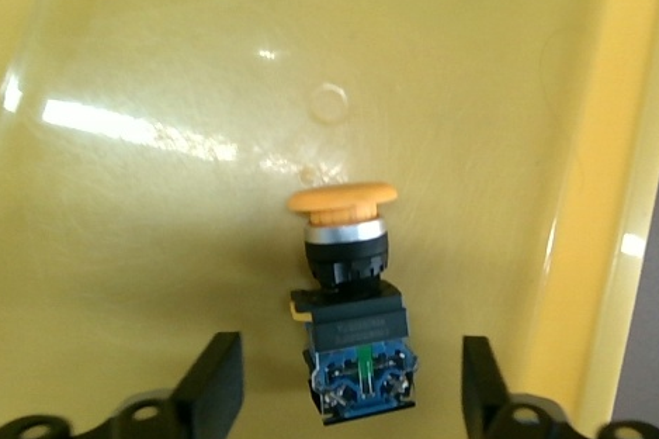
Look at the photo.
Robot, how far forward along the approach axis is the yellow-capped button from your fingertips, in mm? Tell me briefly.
29 millimetres.
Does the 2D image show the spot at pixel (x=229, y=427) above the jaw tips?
No.
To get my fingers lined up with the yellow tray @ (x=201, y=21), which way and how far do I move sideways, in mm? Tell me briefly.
About 60 millimetres left.
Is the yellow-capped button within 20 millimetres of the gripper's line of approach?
No.
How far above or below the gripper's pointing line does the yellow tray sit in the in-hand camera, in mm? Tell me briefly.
Estimate: 108 millimetres up.
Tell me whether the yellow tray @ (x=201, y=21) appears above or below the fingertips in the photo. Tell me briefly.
The yellow tray @ (x=201, y=21) appears above the fingertips in the photo.
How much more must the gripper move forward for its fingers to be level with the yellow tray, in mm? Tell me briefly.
About 54 millimetres, forward only.
